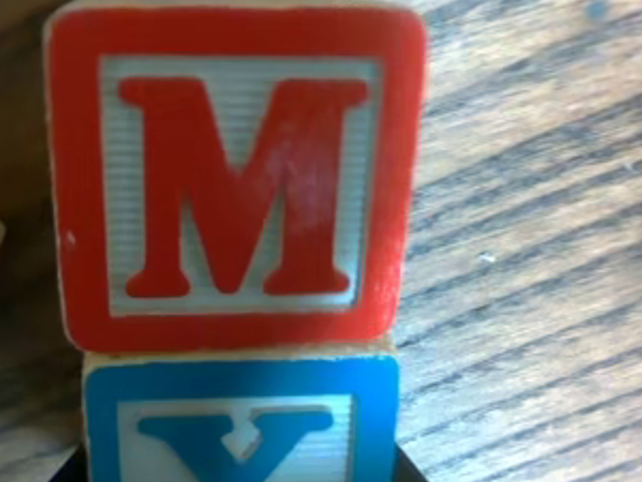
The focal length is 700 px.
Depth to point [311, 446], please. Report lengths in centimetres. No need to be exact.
7
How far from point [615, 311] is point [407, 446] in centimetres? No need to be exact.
4
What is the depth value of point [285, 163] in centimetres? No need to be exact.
6
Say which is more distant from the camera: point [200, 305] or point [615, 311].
point [615, 311]
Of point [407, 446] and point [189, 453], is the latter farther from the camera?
No
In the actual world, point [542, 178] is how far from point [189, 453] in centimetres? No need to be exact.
6
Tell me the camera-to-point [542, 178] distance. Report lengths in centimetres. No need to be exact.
10
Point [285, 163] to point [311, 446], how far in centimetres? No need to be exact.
3
